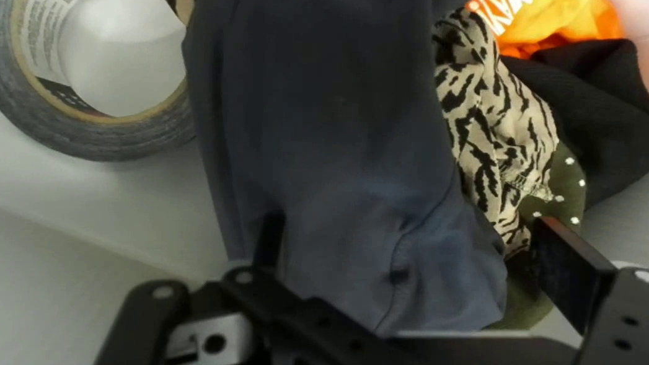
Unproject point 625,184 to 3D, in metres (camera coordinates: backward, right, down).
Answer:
(-0.256, 0.169, 0.001)

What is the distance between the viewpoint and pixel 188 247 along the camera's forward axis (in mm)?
279

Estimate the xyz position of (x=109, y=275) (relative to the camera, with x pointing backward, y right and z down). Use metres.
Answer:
(-0.253, -0.119, 0.051)

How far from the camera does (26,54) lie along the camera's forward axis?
0.683ft

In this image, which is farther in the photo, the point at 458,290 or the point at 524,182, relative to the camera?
the point at 524,182

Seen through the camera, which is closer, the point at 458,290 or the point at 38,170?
the point at 458,290

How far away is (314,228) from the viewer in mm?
151

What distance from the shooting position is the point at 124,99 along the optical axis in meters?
0.26

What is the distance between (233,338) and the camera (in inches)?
4.54

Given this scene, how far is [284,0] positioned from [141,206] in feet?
0.58

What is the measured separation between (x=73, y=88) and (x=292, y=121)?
0.17 m

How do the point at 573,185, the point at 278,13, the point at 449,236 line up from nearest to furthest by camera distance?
the point at 278,13 < the point at 449,236 < the point at 573,185

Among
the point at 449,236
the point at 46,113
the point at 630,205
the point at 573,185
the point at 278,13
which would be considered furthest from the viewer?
the point at 630,205

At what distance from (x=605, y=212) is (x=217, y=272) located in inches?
9.58

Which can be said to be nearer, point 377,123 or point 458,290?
point 377,123

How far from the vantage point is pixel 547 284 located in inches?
5.91

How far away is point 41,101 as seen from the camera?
208 millimetres

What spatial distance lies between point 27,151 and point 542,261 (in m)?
0.27

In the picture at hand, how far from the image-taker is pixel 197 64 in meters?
0.15

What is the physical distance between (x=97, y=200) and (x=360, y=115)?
0.630 ft

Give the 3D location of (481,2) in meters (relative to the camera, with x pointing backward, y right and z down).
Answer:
(-0.254, 0.088, -0.102)

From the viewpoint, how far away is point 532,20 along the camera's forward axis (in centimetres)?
25.2

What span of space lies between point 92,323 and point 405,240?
0.16 metres
